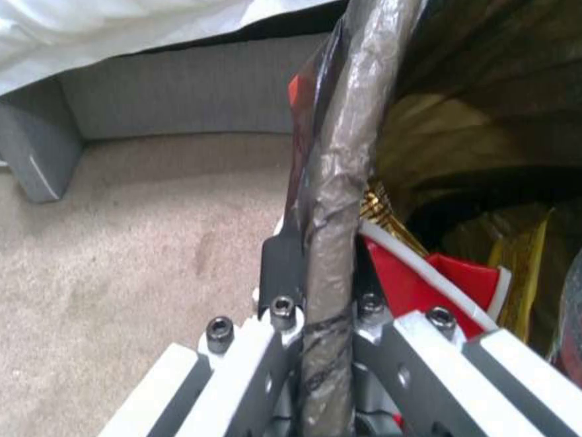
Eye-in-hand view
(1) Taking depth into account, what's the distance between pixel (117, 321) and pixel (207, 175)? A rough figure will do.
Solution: approx. 27 cm
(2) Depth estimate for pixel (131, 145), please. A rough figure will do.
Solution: approx. 71 cm
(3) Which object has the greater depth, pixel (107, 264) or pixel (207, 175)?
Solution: pixel (207, 175)
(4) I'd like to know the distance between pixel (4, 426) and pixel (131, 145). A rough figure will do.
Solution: approx. 45 cm
